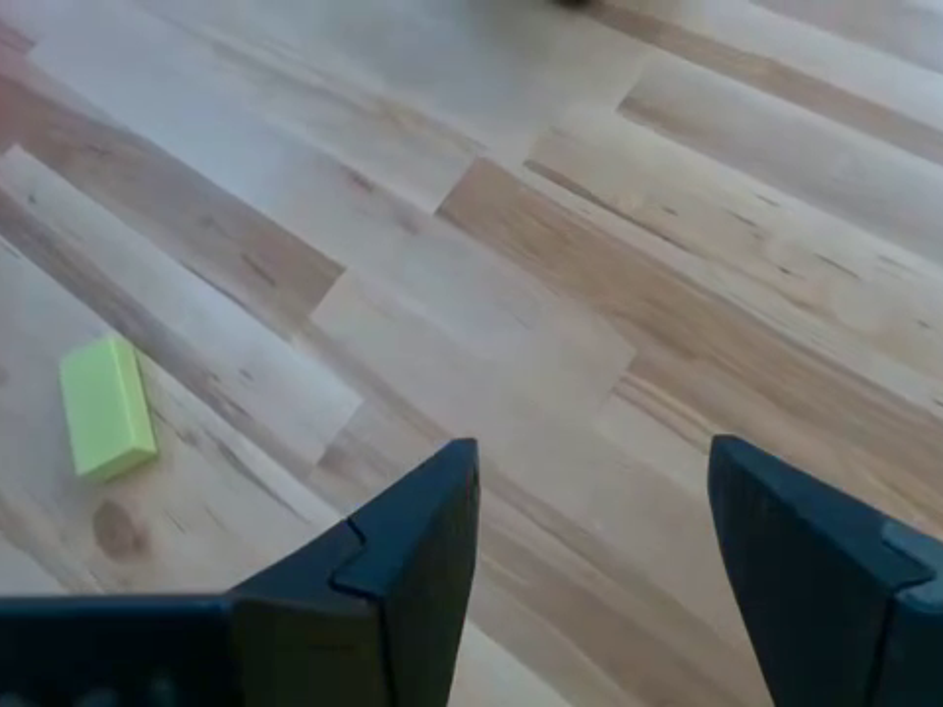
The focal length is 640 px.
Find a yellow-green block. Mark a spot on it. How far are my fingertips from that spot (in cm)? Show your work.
Where the fingertips would meet: pixel (604, 465), depth ≈ 10.9 cm
Yellow-green block: pixel (103, 385), depth ≈ 28.5 cm
Ahead = object depth - fingertip depth = 28.5 - 10.9 = 17.6 cm
Right of the fingertips ≈ -20.9 cm
Down from the fingertips ≈ -0.5 cm
Total distance = sqrt(ahead^2 + right^2 + down^2) = sqrt(17.6^2 + (-20.9)^2 + (-0.5)^2) = 27.3 cm
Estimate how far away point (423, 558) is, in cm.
7.3
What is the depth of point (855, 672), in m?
0.064
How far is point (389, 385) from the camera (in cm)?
28.0
